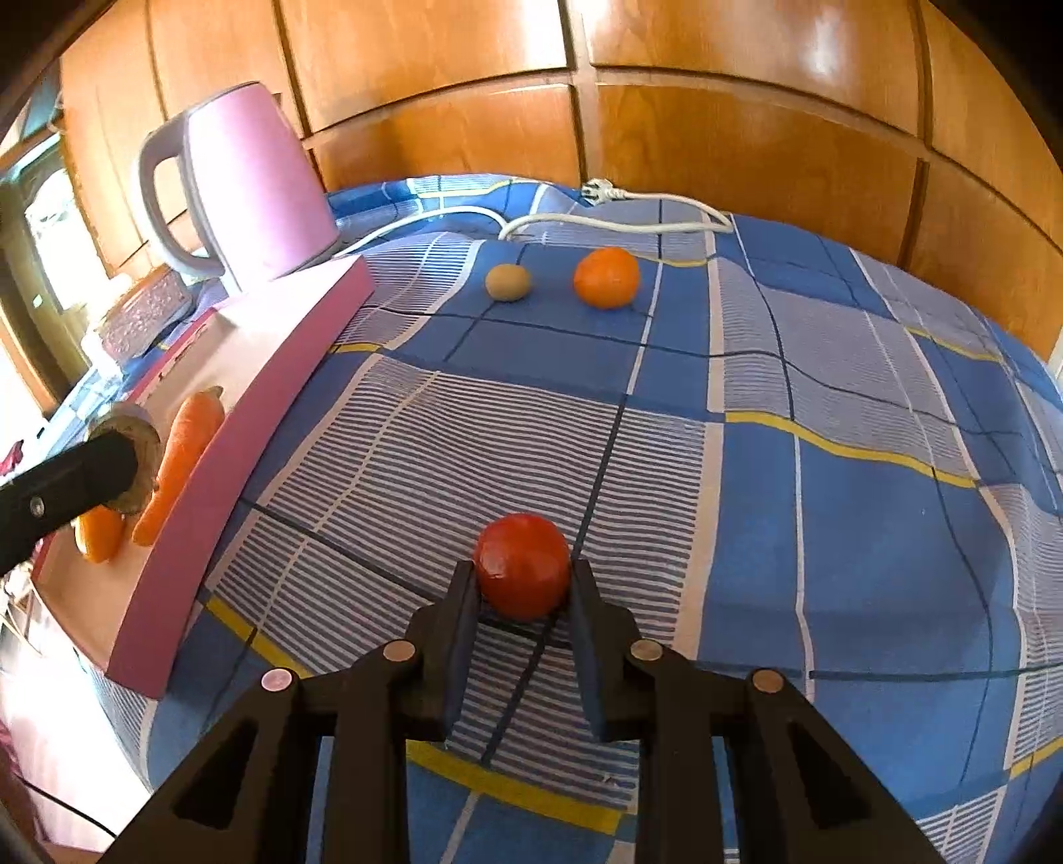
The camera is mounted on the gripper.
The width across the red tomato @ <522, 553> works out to 2.6 centimeters.
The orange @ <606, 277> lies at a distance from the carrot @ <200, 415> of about 23.7 centimeters.
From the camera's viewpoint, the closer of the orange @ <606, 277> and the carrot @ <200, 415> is the carrot.
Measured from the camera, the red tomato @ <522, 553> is 10.9 centimeters away.
